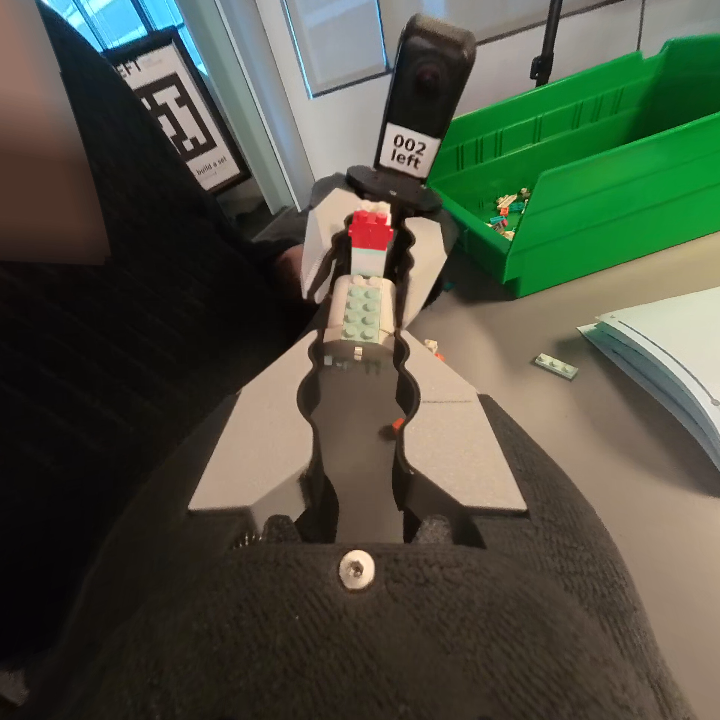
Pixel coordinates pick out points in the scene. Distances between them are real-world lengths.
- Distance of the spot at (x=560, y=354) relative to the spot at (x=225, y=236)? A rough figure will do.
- ~0.31 meters
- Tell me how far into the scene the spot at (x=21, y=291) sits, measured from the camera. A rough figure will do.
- ~0.15 meters
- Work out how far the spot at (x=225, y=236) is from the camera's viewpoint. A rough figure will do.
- ~0.30 meters
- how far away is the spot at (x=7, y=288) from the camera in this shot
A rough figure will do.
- ~0.15 meters
